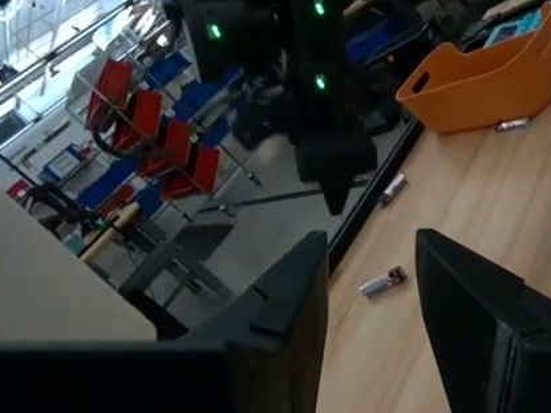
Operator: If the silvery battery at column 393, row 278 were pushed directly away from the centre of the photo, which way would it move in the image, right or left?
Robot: Right.
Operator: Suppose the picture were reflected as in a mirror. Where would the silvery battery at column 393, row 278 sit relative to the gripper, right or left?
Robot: Left.
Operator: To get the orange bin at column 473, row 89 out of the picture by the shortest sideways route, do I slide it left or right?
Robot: Right.
